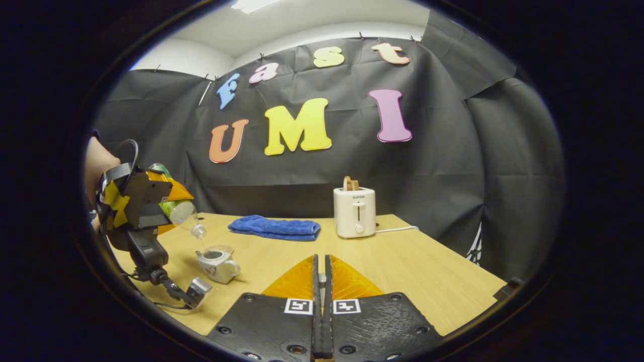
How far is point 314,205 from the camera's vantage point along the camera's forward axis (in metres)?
0.744

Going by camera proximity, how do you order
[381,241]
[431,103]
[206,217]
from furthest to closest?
[206,217] > [431,103] > [381,241]

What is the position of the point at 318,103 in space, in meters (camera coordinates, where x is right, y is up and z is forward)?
(-0.027, 0.467, 0.725)

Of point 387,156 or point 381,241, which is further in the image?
point 387,156

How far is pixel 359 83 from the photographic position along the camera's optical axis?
66.5cm

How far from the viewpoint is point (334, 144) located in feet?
2.341

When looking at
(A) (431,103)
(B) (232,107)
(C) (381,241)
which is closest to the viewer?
(C) (381,241)

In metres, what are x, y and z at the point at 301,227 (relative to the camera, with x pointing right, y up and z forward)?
(-0.077, -0.166, 0.533)

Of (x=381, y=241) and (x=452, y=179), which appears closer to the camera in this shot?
(x=381, y=241)

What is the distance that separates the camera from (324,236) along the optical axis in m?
0.515

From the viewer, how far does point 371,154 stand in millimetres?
663

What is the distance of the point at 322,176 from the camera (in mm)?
723

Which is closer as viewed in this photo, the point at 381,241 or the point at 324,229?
the point at 381,241

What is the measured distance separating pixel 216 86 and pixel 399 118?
1.511m

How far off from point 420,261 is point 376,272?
0.114m

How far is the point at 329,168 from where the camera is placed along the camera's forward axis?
0.717m

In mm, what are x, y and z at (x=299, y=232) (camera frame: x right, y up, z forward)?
(-78, -175, 492)

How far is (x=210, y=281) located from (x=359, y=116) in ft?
2.733

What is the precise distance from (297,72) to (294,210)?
3.101 ft

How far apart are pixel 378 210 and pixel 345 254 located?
1.313 ft

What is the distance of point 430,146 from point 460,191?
10.88 inches

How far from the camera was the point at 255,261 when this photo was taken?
325 millimetres

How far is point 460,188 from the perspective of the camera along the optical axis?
53.4cm
